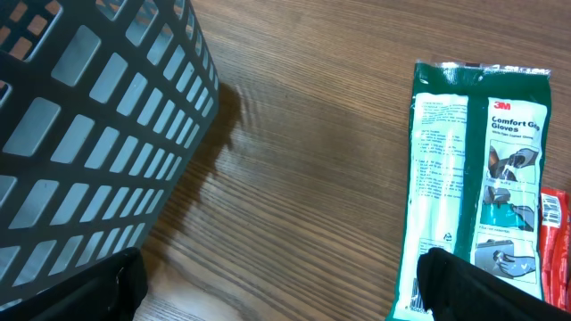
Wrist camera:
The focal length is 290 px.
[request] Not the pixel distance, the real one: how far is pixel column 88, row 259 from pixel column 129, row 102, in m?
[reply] 0.124m
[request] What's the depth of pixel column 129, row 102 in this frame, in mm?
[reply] 174mm
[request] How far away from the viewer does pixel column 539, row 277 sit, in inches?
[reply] 10.6in
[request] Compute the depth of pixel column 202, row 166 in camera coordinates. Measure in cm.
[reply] 33.5cm
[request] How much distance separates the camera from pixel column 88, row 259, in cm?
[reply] 21.0cm
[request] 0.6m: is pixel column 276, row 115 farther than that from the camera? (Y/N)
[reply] N
